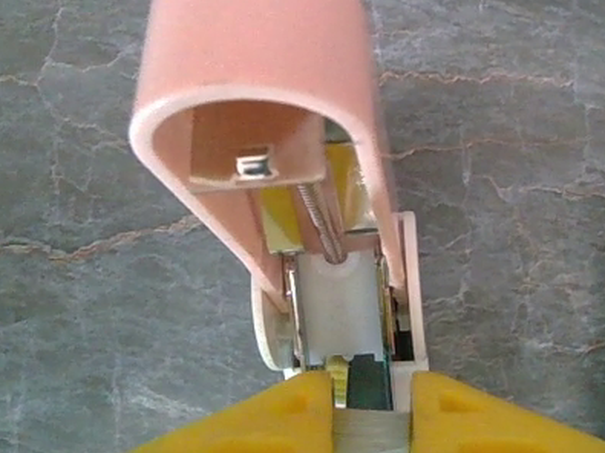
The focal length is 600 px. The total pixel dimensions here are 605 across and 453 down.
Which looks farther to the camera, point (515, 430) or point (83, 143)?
point (83, 143)

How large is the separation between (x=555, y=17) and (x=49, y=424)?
0.436 feet

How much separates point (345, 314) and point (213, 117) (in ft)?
0.162

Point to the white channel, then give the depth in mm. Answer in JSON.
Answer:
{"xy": [339, 306], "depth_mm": 100}

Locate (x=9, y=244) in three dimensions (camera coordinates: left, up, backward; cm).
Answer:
(6.0, -0.3, -13.3)

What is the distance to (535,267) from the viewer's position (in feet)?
0.373

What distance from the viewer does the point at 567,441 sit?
6.9 cm

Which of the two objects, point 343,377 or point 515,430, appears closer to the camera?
point 515,430

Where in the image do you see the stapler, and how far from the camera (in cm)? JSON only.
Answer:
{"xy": [262, 48], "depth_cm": 4.8}

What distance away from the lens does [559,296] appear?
0.373 feet

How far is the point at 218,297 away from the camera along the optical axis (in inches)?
4.96

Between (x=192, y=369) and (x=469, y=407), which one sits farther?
(x=192, y=369)

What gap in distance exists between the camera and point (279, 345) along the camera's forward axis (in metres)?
0.104

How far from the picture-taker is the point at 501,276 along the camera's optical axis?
0.378ft

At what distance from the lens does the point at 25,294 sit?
0.438 ft

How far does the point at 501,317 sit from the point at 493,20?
0.191 ft

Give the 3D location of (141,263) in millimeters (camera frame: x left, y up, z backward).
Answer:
(32, -7, -128)

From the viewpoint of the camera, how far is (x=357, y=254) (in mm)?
96

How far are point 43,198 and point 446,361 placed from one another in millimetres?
89
